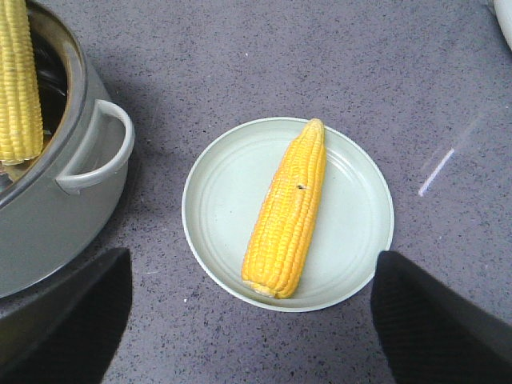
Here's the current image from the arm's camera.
Out of the light green plate and the corn @ column 274, row 259, which is closer to the end effector? -> the corn
